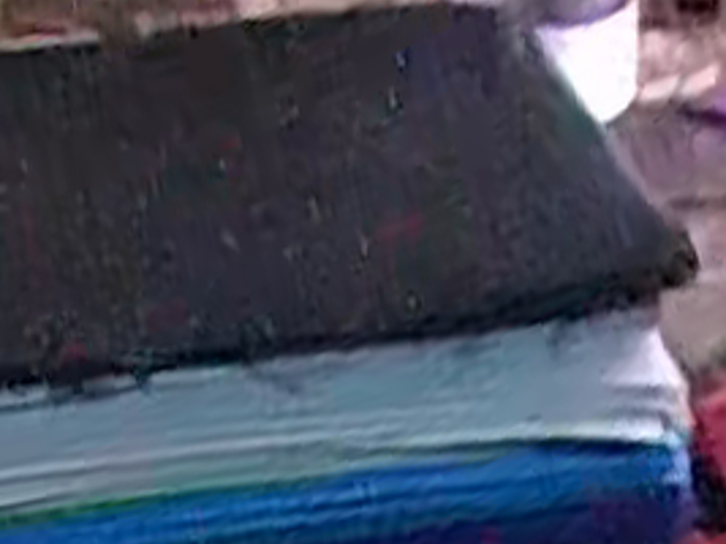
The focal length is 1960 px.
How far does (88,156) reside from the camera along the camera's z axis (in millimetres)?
576

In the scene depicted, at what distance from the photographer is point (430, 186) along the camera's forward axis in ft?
2.241

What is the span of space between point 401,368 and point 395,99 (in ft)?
0.525

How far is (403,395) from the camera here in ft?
1.600

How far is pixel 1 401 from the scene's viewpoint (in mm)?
472

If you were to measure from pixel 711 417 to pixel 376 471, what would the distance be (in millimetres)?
225

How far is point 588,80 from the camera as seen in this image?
858 millimetres

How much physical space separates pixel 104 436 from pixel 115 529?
0.084ft

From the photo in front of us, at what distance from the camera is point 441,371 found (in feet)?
1.600

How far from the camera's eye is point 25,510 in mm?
467

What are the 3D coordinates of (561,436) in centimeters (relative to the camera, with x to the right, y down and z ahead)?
(5.0, 4.2, 49.6)

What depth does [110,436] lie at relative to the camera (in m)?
0.472

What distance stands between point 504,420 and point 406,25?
0.542 feet

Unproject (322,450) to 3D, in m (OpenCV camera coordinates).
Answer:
(-0.010, 0.044, 0.486)

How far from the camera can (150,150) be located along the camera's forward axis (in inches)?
22.60

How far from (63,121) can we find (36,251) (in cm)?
8.9

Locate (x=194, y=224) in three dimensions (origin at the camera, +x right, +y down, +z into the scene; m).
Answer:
(-0.054, -0.015, 0.629)

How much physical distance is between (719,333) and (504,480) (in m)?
0.254
